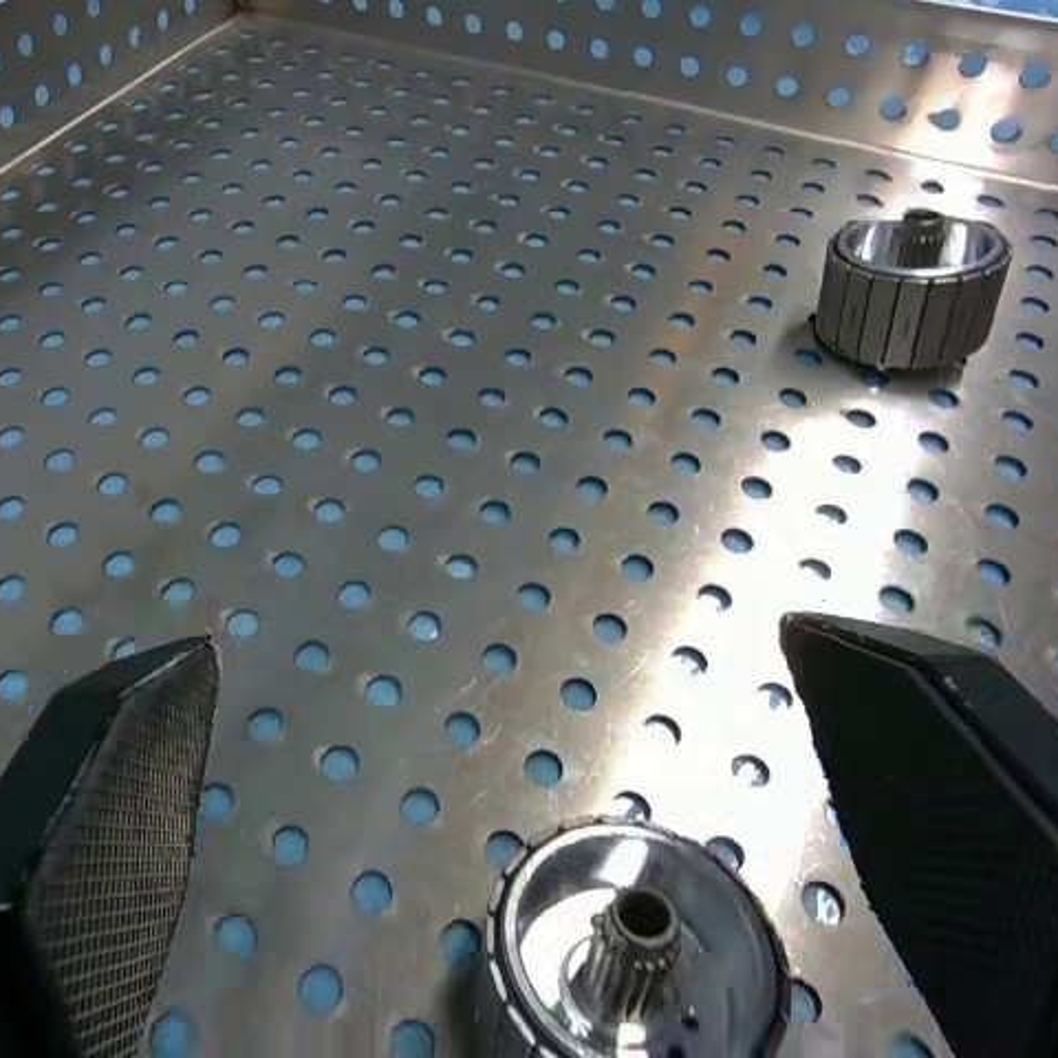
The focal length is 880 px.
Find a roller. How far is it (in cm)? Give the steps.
Location: (638, 970)
Opposite edges: (486, 937), (779, 937)
Apparent size = 779 − 486 = 293 px
Physical size ≈ 4.2 cm
Distance from the camera = focal length × physical size / apparent size = 880 × 4.2 / 293 = 12.6 cm
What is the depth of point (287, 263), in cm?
25.6
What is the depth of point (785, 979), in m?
0.123
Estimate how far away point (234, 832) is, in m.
0.155
